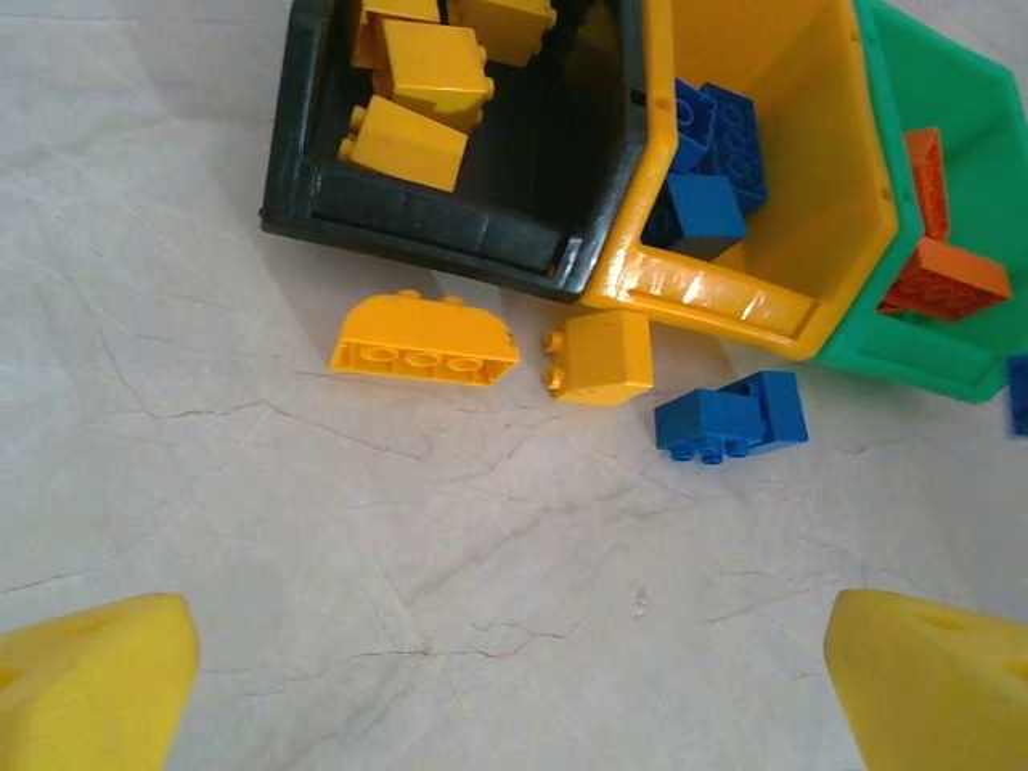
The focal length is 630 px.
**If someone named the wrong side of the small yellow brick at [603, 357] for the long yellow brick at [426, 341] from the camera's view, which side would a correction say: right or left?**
Left

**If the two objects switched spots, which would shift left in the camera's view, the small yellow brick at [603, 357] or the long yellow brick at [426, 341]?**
The small yellow brick

